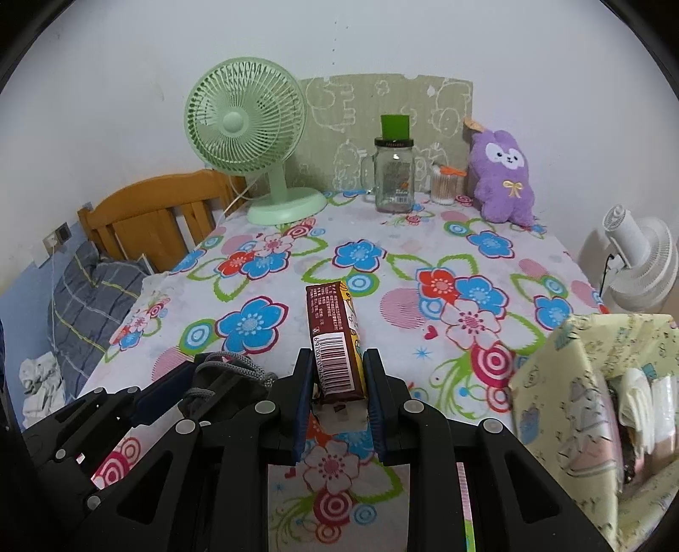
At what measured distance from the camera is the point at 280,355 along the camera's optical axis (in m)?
0.243

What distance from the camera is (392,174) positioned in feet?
1.365

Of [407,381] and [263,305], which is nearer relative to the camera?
[407,381]

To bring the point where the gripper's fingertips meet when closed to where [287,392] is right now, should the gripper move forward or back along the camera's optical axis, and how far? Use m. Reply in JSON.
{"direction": "back", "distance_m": 0.043}

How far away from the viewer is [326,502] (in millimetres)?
136

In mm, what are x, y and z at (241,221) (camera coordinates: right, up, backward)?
(-202, 146, -509)

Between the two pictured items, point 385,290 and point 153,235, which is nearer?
point 385,290

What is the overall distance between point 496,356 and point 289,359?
199mm

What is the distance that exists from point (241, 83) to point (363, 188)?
37.4 centimetres

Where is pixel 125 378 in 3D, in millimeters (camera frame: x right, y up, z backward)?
(-249, -103, -219)

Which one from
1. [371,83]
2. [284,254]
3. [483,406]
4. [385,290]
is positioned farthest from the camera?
[371,83]

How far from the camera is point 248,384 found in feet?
0.429

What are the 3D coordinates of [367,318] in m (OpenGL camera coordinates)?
(0.031, -0.028, -0.270)

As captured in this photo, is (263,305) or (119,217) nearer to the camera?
(263,305)

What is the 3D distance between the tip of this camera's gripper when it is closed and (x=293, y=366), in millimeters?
115

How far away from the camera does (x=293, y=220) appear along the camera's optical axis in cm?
47.4

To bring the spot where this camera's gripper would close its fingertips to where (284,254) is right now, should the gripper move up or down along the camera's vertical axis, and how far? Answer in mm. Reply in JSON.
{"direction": "up", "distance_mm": 92}

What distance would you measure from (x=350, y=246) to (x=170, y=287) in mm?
289

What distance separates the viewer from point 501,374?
196mm

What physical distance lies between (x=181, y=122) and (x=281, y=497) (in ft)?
2.634

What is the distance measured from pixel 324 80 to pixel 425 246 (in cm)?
42.1

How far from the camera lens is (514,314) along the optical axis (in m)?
0.246

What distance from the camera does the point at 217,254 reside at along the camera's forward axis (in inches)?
16.16

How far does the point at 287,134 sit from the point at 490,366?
0.409 m

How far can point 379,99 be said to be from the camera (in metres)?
0.442

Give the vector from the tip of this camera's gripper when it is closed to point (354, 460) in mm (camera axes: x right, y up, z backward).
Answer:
(12, -85, -31)

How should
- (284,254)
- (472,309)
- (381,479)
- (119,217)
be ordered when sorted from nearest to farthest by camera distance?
(381,479), (472,309), (284,254), (119,217)
